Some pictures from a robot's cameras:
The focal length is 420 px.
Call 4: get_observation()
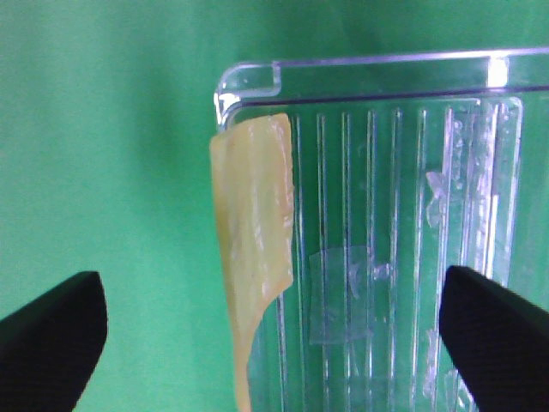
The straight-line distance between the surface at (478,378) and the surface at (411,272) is 10.2 cm.
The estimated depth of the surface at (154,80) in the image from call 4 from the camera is 18.2 cm.
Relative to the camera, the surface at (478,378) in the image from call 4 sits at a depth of 10.4 cm.
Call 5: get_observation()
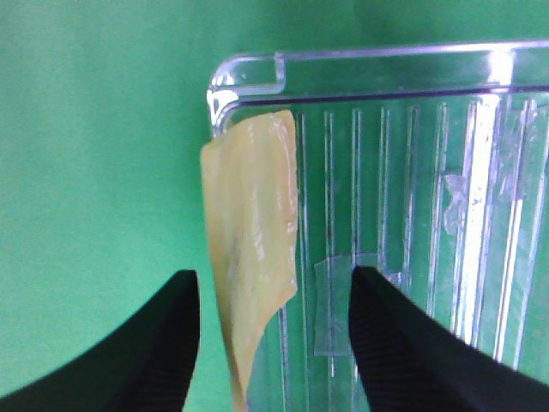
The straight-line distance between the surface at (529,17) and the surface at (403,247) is 10.0 cm.
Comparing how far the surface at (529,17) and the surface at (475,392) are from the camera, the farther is the surface at (529,17).
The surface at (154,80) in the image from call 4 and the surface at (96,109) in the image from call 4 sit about 2.9 cm from each other.
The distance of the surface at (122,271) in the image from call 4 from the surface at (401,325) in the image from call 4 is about 13.9 cm.
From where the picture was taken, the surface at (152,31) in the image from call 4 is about 17.8 cm away.
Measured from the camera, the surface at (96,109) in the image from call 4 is 18.5 cm away.
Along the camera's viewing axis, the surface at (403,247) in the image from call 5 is 18.4 cm out.
